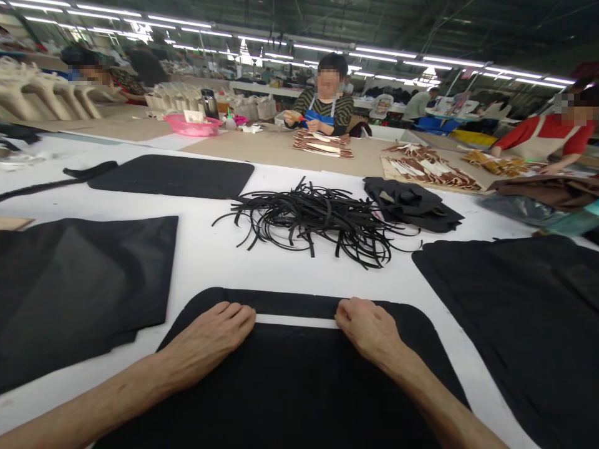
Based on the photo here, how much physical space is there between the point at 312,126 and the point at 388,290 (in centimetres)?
118.7

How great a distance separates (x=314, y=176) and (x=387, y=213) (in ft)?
1.161

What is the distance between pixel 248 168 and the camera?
0.770 m

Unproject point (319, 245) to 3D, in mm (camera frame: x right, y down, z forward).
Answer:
(50, 67, 476)

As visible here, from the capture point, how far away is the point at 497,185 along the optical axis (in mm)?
757

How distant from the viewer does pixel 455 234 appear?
1.931 ft

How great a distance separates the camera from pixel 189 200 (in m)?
0.561

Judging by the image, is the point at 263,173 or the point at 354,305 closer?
the point at 354,305

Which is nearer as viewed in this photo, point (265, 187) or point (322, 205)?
point (322, 205)

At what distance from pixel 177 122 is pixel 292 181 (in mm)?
802

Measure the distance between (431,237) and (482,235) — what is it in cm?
21.3

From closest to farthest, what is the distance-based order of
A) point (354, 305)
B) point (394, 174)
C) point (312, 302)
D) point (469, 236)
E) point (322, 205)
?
point (354, 305) → point (312, 302) → point (322, 205) → point (469, 236) → point (394, 174)

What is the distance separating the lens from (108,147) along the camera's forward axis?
80.5cm

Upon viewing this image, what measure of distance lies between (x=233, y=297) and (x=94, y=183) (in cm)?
63.4

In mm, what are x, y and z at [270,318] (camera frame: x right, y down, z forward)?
(-47, 204, 333)

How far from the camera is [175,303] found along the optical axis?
345 millimetres

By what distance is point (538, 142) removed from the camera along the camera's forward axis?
1304mm

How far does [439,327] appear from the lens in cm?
35.5

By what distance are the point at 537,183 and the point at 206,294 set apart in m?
1.108

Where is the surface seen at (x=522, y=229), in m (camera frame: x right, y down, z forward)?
(0.798, 0.023, 0.659)

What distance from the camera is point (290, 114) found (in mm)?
1111

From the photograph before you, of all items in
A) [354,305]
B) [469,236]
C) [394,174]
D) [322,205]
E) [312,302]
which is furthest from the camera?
[394,174]

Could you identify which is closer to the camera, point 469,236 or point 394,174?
point 469,236
